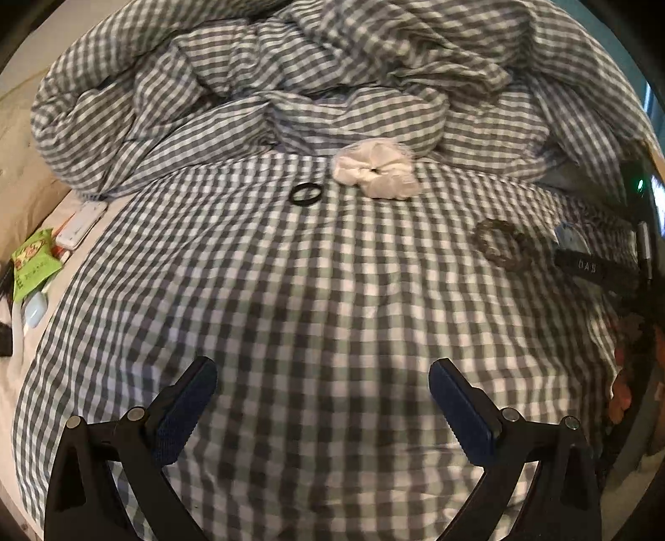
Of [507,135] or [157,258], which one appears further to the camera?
[507,135]

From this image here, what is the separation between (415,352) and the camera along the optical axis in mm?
161

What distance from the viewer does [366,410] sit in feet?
0.451

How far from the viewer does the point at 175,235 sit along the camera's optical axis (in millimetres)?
247

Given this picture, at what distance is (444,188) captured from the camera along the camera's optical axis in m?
0.281

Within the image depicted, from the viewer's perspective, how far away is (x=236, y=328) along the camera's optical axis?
17.2 cm

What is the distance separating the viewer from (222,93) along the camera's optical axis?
0.308m

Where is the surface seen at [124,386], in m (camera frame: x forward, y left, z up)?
(0.134, 0.158, -0.085)

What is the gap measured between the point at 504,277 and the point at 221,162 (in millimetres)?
372

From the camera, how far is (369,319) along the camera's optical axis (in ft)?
0.584

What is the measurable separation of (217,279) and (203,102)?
1.033 feet

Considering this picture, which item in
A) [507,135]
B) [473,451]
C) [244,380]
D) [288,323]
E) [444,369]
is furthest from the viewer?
[507,135]

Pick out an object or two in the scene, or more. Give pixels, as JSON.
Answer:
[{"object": "black ring", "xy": [305, 194]}]

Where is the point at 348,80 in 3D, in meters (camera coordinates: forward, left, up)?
(0.278, -0.023, 0.254)

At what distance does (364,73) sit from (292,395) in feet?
1.200

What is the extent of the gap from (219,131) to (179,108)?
93 millimetres

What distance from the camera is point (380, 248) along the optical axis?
0.223 meters

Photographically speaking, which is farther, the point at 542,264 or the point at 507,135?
the point at 507,135
